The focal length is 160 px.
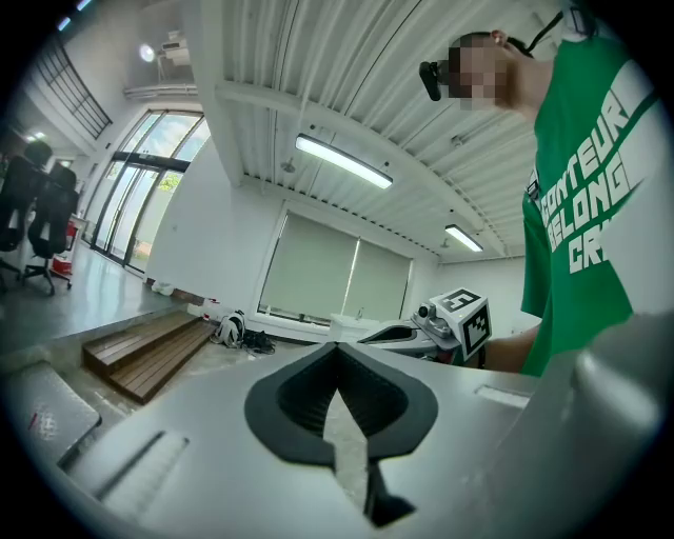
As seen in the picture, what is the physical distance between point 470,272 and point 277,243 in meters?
4.898

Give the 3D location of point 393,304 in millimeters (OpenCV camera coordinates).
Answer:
(1533, 1063, 3990)

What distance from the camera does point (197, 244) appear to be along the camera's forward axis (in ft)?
8.050

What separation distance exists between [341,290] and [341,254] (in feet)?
2.674

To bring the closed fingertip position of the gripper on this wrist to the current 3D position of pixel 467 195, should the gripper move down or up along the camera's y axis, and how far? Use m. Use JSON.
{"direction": "up", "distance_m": 1.074}

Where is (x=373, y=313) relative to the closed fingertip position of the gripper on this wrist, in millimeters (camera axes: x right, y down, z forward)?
(931, 1151, 3666)

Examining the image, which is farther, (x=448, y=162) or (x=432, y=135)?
(x=448, y=162)

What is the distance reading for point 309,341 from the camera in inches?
120.58

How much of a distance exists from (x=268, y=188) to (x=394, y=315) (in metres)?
4.276

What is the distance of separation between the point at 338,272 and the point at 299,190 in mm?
1950

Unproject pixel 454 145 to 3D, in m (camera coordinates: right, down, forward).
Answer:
(1.255, -1.258, 1.198)

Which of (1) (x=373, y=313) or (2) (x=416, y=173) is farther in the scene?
(1) (x=373, y=313)

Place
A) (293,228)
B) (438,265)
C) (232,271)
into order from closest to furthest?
(232,271)
(293,228)
(438,265)

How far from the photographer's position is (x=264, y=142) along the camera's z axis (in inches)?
73.26

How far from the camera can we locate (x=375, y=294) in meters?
3.822

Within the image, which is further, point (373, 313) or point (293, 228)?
point (373, 313)

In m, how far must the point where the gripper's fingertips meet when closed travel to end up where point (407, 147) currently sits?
2.161

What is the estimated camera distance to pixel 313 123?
1339 millimetres

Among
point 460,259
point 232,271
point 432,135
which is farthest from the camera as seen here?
point 460,259

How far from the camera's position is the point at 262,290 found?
2933mm

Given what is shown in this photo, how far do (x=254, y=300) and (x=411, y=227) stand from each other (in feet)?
12.039

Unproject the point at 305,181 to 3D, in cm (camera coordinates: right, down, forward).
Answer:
(-54.3, -153.5, 270.1)

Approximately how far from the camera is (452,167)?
1.526 metres

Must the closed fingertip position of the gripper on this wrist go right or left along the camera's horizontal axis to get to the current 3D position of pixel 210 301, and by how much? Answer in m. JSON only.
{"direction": "left", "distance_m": 2.209}

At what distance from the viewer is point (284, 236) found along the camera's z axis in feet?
10.379

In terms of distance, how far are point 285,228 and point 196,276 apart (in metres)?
1.999

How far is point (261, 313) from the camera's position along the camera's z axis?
2946mm
